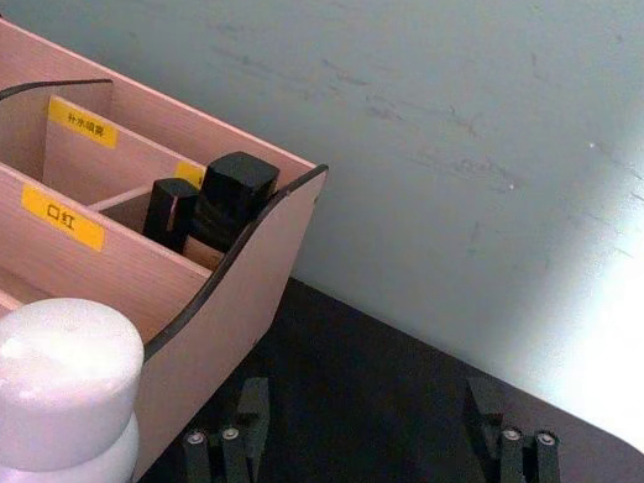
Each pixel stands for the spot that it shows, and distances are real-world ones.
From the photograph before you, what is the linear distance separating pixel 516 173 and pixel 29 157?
33.6cm

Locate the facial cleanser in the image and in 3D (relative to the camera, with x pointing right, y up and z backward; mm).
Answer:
[52,413], at (-59, -38, -109)

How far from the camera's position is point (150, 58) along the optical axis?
1.424 feet

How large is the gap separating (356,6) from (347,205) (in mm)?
158

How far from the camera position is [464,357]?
1.442 ft

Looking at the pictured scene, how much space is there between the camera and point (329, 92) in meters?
0.393

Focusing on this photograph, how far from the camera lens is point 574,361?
0.407m

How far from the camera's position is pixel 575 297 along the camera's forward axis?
388 millimetres

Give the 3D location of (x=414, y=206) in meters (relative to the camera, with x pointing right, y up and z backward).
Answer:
(0.078, 0.029, -0.404)

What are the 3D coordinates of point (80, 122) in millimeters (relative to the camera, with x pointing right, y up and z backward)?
(-145, 72, -298)

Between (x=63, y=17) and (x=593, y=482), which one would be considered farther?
(x=63, y=17)

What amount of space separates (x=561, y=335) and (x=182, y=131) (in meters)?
0.343

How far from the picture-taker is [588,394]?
1.357ft

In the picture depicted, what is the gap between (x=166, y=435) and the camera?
0.254m

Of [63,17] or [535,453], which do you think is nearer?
[535,453]

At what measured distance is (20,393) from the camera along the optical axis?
0.107 meters

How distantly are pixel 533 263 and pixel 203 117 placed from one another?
0.277 m
